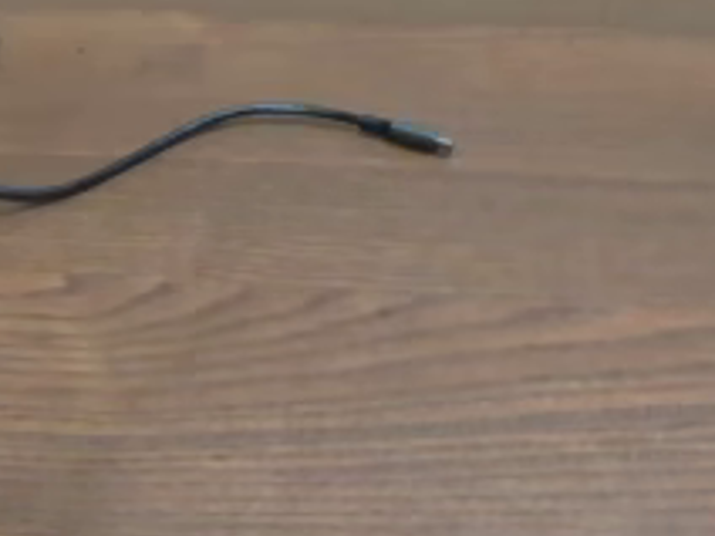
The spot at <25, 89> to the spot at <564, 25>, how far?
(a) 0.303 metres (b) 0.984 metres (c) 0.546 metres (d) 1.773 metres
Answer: (a)
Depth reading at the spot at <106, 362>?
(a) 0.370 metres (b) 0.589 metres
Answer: (a)
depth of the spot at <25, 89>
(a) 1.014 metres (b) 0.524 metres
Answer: (b)
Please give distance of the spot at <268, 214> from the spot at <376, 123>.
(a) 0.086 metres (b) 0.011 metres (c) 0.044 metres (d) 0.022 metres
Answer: (a)
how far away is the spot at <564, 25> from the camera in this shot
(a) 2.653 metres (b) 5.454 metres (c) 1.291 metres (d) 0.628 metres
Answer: (d)
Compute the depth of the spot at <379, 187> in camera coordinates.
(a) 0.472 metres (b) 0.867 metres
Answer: (a)
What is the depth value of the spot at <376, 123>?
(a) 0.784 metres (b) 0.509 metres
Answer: (b)
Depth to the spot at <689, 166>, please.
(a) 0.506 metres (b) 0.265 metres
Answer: (a)
